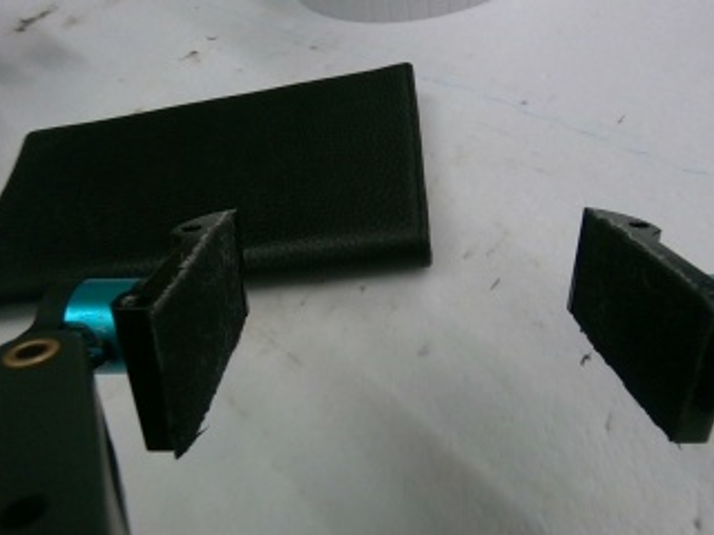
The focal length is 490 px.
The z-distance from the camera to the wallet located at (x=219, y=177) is 185mm.
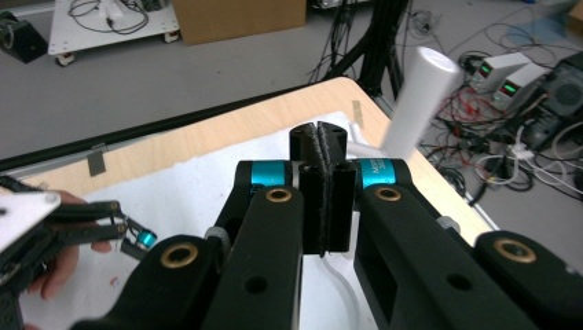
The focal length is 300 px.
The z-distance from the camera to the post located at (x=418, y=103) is 148mm.
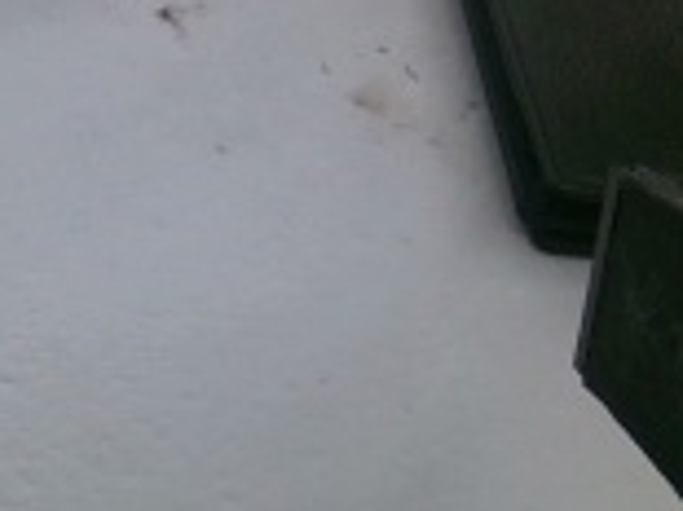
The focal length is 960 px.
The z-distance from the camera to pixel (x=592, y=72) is 220mm.
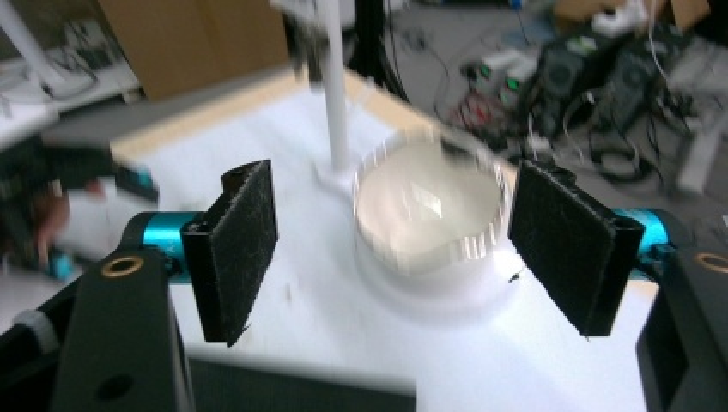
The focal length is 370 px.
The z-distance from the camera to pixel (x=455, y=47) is 2173mm.
